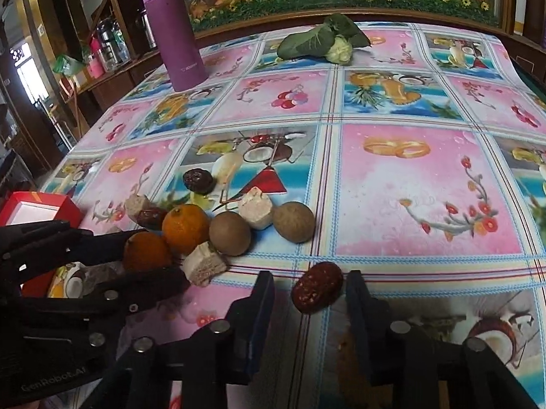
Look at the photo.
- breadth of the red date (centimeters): 2.8
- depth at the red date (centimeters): 11.4
